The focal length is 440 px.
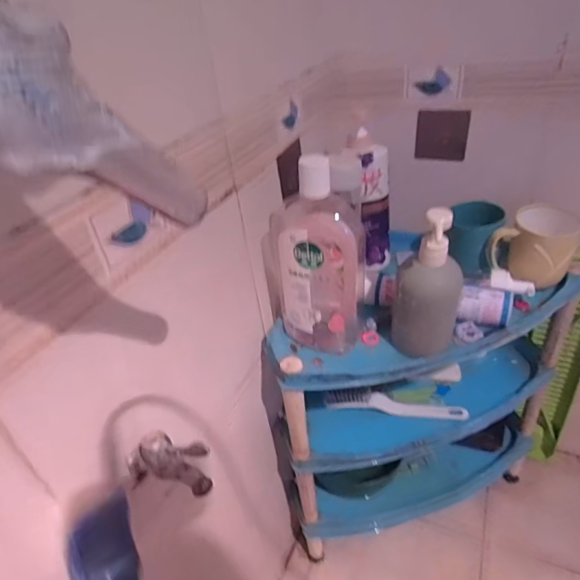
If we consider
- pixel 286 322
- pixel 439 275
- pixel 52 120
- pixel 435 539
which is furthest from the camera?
pixel 435 539

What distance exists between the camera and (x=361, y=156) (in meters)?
0.631

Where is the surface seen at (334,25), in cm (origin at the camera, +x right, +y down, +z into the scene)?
(8.8, -51.5, 85.6)

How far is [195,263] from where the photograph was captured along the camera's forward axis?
470 millimetres

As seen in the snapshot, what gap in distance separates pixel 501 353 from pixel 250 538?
547 millimetres

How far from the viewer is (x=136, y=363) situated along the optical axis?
0.411 m

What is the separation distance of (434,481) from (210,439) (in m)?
0.538

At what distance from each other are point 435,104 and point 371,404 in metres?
0.492

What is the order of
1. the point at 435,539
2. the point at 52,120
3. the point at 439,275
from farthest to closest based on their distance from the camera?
the point at 435,539, the point at 439,275, the point at 52,120

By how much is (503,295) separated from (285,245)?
0.300 meters

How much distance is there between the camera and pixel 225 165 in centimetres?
49.2

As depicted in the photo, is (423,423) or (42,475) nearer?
(42,475)

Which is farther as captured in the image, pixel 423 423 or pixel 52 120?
pixel 423 423

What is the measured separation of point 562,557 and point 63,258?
975 millimetres

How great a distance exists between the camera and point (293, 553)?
0.864 m

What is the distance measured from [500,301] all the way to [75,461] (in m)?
0.518

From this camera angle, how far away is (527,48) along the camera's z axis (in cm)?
64.0

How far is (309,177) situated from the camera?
48.0cm

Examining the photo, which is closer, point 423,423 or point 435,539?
point 423,423

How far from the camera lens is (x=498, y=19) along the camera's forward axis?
2.197 ft

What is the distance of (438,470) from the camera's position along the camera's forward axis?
0.864 metres

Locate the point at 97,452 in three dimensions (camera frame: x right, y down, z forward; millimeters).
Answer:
(-166, 140, 380)

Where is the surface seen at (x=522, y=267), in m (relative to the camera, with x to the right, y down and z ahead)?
(0.337, -0.032, 0.639)
